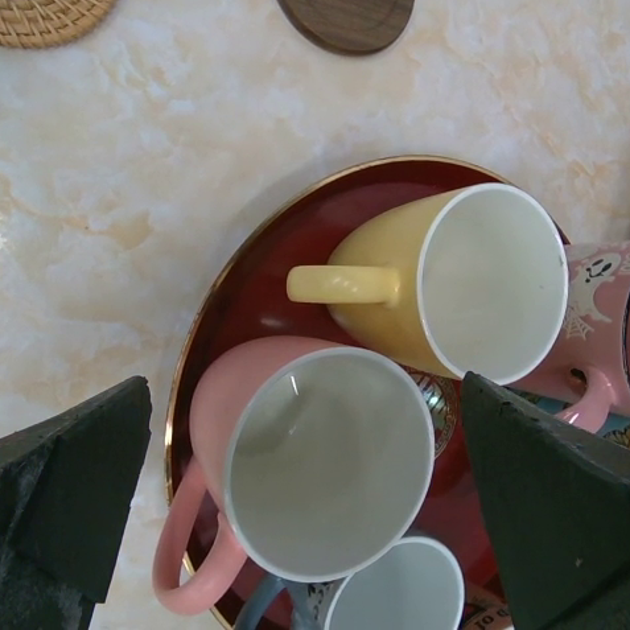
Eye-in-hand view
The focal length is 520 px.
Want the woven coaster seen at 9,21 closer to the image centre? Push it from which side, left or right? Left.
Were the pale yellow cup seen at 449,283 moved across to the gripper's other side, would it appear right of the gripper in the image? No.
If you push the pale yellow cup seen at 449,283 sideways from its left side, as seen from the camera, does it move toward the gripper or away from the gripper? Away from the gripper.
